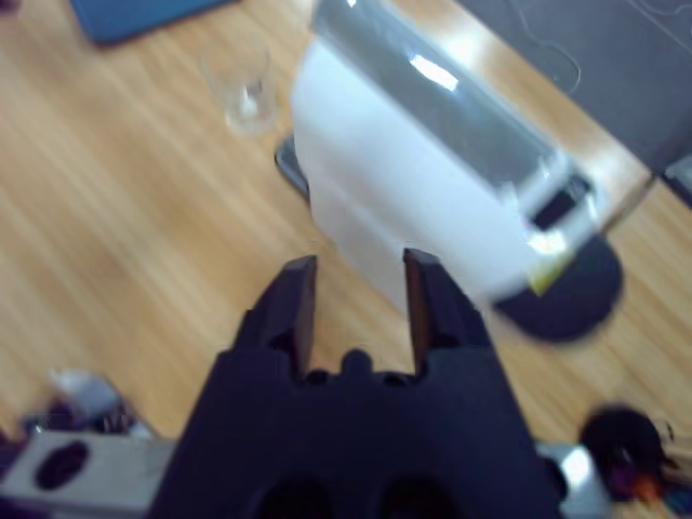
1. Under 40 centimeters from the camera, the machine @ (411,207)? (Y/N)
Y
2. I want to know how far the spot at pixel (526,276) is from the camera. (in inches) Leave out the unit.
7.2
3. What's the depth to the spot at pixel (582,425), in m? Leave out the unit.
0.368
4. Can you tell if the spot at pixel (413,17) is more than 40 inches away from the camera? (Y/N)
N
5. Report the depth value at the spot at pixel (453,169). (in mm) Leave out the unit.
181
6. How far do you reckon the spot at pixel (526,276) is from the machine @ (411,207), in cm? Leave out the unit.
7.8
